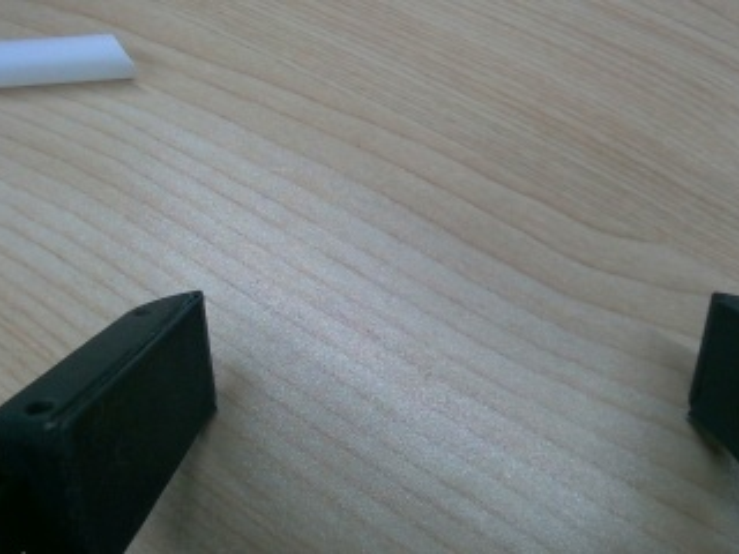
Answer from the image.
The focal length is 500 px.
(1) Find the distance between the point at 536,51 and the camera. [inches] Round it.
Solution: The camera is 6 in from the point at 536,51.
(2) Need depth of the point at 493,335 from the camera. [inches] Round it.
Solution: About 4 in from the camera.
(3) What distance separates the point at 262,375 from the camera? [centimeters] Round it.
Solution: Its depth is about 11 cm.
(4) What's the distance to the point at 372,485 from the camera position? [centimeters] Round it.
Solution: 10 cm, roughly.
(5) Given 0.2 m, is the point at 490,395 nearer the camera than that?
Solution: Yes
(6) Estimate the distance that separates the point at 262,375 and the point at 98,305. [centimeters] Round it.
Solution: Close to 4 cm.
